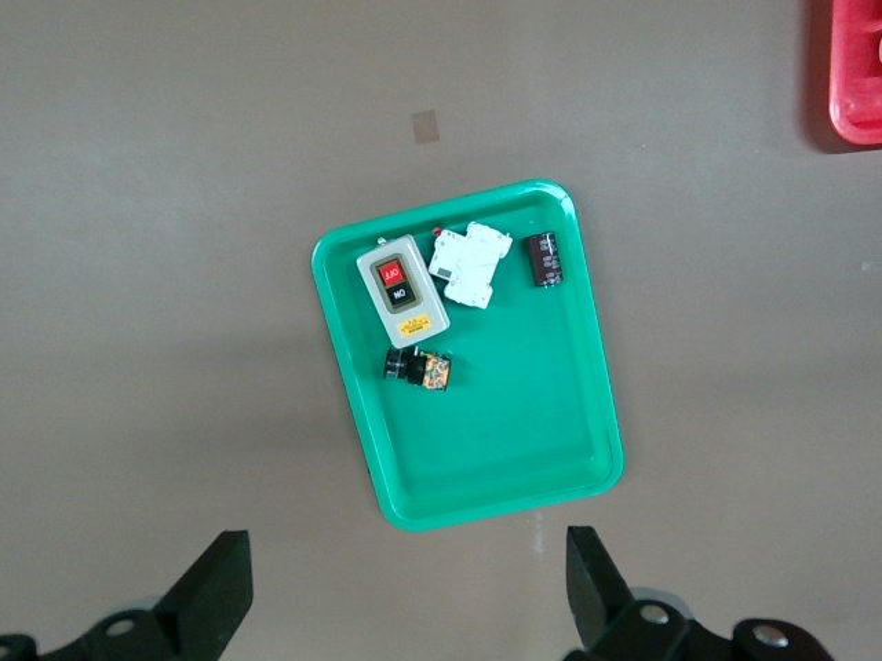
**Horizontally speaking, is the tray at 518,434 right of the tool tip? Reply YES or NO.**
YES

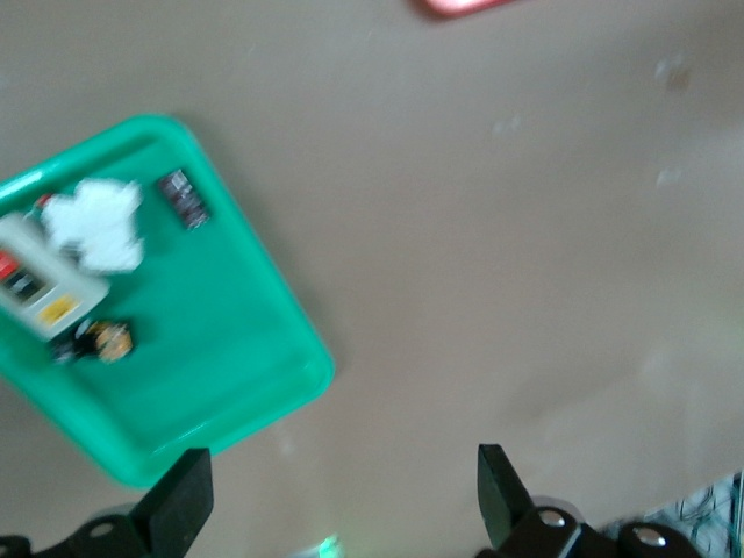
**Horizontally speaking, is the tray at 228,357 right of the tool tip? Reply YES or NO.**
NO

